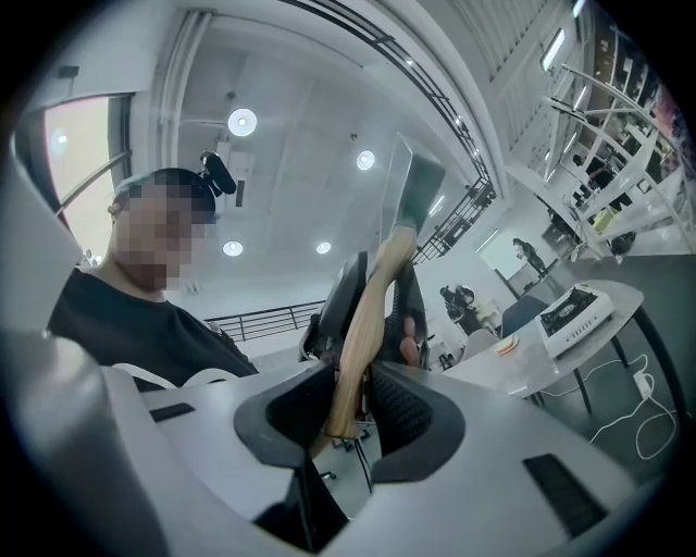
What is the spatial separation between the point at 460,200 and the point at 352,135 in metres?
4.048

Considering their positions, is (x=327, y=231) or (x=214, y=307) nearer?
(x=214, y=307)

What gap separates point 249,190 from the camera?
344.2 centimetres

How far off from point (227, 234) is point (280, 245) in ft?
5.266

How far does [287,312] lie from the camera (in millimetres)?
4439

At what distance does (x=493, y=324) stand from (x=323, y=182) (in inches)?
219.98

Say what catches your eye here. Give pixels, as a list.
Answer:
- handle [365,326]

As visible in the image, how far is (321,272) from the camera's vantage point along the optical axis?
6262mm

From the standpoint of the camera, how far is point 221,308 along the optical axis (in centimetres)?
360.9

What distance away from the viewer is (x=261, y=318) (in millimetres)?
3977

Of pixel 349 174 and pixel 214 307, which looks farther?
pixel 349 174

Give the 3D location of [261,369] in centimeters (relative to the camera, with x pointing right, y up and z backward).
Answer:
(-220.3, -222.5, -343.0)

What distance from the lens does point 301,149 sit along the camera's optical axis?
10.951ft

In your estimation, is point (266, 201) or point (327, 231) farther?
point (327, 231)

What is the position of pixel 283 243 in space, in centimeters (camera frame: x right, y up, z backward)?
(-217.8, 113.9, -495.9)

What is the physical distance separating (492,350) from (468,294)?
129.19 inches

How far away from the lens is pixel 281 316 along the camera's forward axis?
4287 mm

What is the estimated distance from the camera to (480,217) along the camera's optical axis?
411.4 cm
